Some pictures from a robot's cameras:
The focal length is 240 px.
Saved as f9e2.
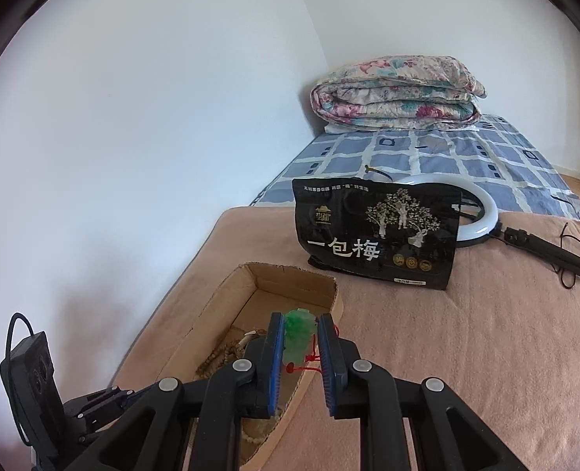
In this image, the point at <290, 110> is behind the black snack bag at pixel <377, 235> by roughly 567mm.
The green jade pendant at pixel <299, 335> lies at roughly 123mm from the camera.
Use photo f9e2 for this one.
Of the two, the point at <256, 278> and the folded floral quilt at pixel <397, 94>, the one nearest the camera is the point at <256, 278>.
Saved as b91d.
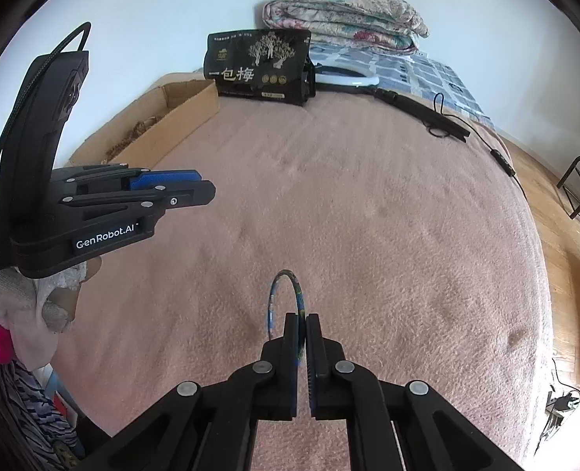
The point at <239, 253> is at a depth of 225mm.
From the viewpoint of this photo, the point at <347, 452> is 123mm away.
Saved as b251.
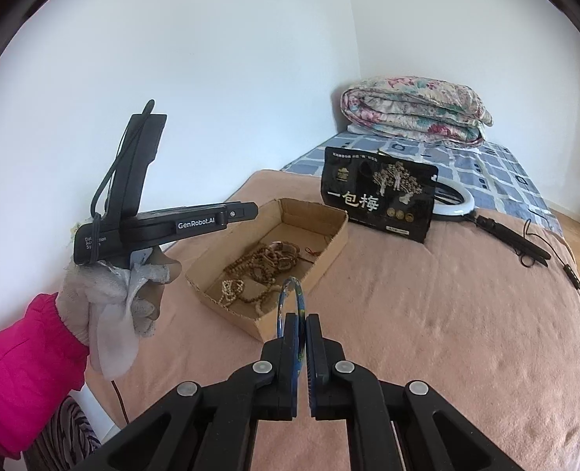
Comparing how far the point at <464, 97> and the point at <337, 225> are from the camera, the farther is the point at <464, 97>.
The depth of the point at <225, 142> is 621mm.
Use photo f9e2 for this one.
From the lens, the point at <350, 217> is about 323mm away.
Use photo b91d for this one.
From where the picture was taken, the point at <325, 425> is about 139mm away.
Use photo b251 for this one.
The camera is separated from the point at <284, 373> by 72mm.
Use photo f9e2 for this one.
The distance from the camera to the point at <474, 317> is 237mm.
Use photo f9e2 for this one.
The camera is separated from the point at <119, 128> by 354mm.
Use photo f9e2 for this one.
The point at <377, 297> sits 320mm from the camera.
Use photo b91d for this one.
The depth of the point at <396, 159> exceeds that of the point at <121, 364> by 145mm.
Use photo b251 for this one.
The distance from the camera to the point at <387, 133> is 1035mm.
